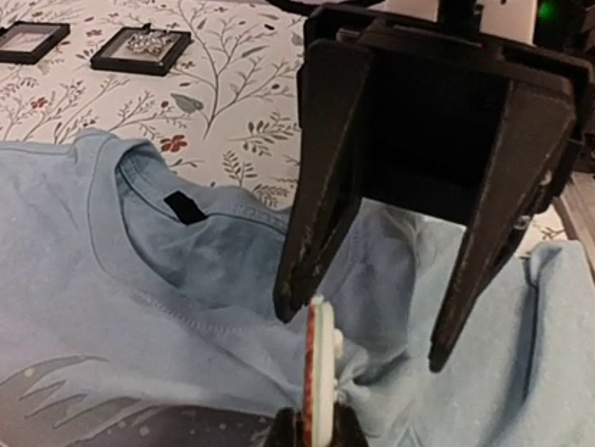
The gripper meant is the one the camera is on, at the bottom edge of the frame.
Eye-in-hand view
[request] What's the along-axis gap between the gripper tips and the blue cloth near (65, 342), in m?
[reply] 0.080 m.
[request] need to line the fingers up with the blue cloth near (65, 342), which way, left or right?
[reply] Left.
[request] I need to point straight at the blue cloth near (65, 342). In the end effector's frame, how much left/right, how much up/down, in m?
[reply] 0.112 m to the left and 0.064 m down.
